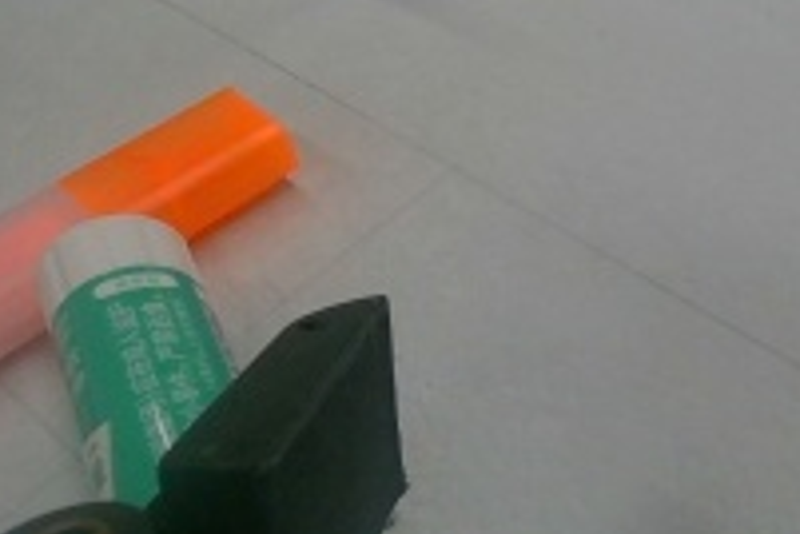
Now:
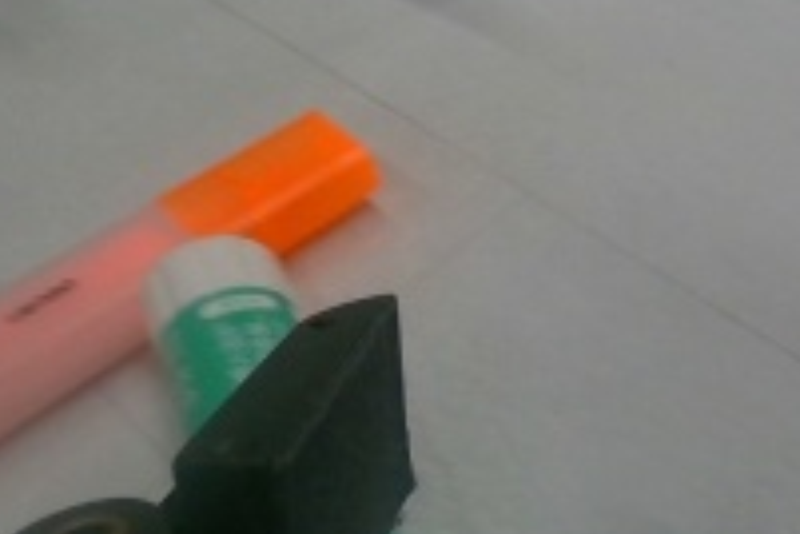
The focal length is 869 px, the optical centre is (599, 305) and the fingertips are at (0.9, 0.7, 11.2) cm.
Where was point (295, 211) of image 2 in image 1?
[206, 190]
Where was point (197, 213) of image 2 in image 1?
[98, 193]
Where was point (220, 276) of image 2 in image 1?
[119, 256]
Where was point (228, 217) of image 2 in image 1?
[133, 196]
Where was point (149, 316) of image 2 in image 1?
[43, 300]
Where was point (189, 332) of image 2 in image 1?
[80, 313]
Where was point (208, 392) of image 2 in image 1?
[101, 374]
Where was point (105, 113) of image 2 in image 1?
[14, 98]
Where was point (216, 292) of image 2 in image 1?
[112, 272]
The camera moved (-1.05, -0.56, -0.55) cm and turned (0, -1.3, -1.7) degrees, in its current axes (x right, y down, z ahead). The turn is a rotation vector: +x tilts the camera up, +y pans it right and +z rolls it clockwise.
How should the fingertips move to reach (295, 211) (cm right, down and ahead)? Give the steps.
In image 1: (206, 190)
Lens distortion: small
With the camera's turn undone = (206, 190) rotated by (0, 1.3, 1.7) degrees = (233, 180)
Disparity in x = 233 - 295 = -62 px
Pixels from centre = 233 - 599 = -366 px
Depth = (focal length * move right - pixels from centre * move ahead) / disparity = (869 * (-1.05) - (-366) * (-0.55)) / (-62) = (-912.45 - 201.3) / (-62) = -1113.75 / (-62) = 18.0 cm
Right of the camera = (x - centre x) * depth / focal length = (295 - 599) * 18.0 / 869 = -6.3 cm
Down from the camera = (y - centre y) * depth / focal length = (211 - 305) * 18.0 / 869 = -1.9 cm
Offset = (right, down, depth) - fingertips = (-6.3, -1.9, 18.0) - (0.9, 0.7, 11.2) = (-7.2, -2.6, 6.8) cm
If I closed now, would that point be between the fingertips? no
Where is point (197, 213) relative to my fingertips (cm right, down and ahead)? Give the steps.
In image 1: (98, 193)
Lens distortion: small
With the camera's turn undone = (98, 193) rotated by (0, 1.3, 1.7) degrees = (127, 180)
Disparity in x = 127 - 197 = -70 px
Pixels from centre = 127 - 599 = -472 px
Depth = (focal length * move right - pixels from centre * move ahead) / disparity = (869 * (-1.05) - (-472) * (-0.55)) / (-70) = (-912.45 - 259.6) / (-70) = -1172.05 / (-70) = 16.7 cm
Right of the camera = (x - centre x) * depth / focal length = (197 - 599) * 16.7 / 869 = -7.7 cm
Down from the camera = (y - centre y) * depth / focal length = (213 - 305) * 16.7 / 869 = -1.8 cm
Offset = (right, down, depth) - fingertips = (-7.7, -1.8, 16.7) - (0.9, 0.7, 11.2) = (-8.6, -2.5, 5.5) cm
If I closed now, would that point be between the fingertips? no
